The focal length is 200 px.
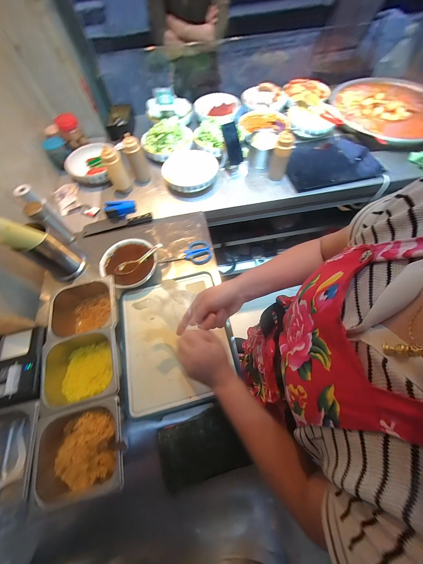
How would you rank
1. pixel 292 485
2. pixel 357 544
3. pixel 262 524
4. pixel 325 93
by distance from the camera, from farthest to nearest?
pixel 325 93 → pixel 262 524 → pixel 292 485 → pixel 357 544

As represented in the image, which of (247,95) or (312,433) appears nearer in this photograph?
(312,433)

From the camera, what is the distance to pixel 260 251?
137.3 cm

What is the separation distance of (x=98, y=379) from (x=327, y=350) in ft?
1.73

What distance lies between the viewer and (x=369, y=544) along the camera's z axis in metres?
0.16

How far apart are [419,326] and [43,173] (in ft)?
3.98

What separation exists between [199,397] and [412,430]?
0.44m

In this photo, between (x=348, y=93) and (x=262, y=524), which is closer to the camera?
(x=262, y=524)

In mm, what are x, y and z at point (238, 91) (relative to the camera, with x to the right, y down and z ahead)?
(182, -1289, 1337)

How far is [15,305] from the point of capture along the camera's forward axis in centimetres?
59.5

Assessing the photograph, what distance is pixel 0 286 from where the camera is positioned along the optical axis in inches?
22.76

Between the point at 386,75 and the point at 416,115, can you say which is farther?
the point at 386,75

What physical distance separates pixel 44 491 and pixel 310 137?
1488mm

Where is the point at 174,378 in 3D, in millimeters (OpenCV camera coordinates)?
(-99, 256, 527)

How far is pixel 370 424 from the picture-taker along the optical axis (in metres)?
0.17

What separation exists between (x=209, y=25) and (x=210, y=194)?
2.572ft

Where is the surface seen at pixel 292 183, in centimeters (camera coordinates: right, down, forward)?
(34.4, -41.7, 83.7)

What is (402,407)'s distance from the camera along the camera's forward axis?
150 mm

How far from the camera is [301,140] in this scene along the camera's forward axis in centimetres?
95.2

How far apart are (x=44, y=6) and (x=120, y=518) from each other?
165.9cm

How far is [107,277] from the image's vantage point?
572 mm

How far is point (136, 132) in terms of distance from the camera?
1.09 meters

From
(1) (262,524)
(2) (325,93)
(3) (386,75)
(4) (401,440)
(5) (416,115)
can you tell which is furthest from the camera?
(3) (386,75)
